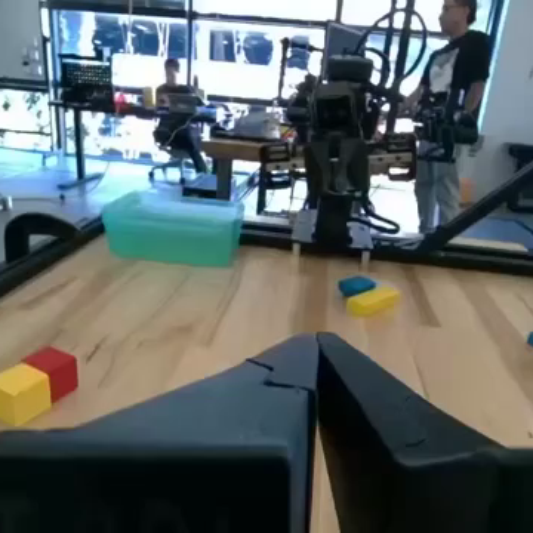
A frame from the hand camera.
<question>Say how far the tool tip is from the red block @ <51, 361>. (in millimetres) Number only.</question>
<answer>322</answer>
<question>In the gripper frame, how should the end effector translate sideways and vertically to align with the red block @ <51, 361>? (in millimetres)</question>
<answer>left 180 and down 138</answer>
